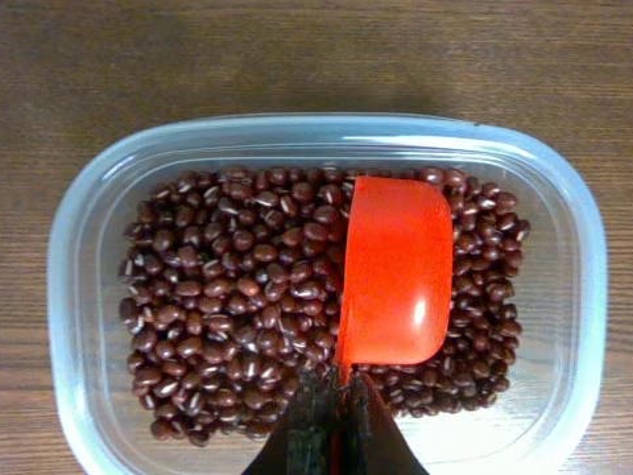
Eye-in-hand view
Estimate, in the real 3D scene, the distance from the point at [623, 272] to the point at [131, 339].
0.219 m
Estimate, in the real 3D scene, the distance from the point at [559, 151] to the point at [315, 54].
0.123 m
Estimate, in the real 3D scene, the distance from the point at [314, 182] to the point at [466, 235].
0.057 m
